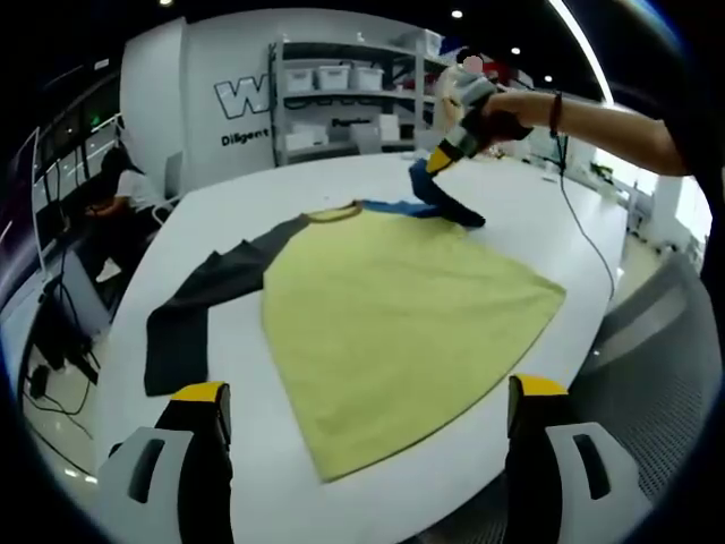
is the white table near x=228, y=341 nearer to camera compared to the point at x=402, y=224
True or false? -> true
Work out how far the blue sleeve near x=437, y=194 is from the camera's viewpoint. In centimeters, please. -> 39.2 centimeters
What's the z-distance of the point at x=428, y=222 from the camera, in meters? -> 0.438 meters
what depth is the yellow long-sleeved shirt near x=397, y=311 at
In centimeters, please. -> 25.8 centimeters
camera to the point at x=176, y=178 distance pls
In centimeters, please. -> 146.6 centimeters
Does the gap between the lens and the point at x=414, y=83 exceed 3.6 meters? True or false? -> false
